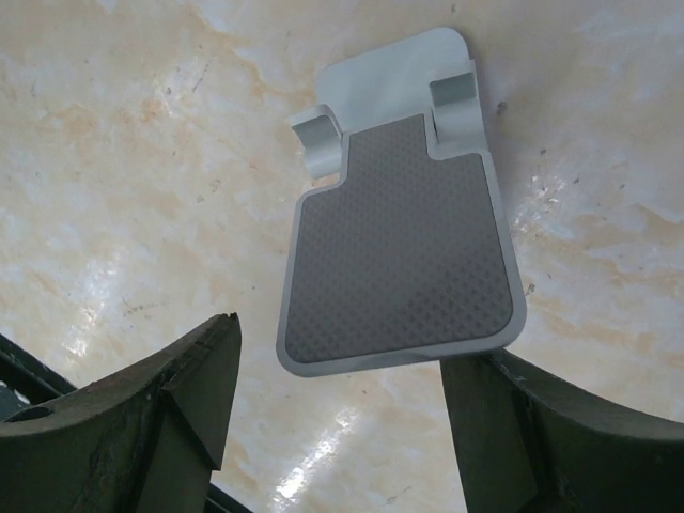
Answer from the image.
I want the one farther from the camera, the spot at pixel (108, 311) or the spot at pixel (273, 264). the spot at pixel (108, 311)
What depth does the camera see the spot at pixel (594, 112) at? approx. 0.185 meters
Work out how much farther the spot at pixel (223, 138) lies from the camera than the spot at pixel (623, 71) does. approx. 0.053 meters
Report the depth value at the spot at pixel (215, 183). approx. 0.241 meters
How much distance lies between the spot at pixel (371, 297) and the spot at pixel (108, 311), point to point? approx. 0.230 meters
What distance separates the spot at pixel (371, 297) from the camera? approx. 0.123 meters
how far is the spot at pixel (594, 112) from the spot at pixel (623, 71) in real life approx. 0.018 meters
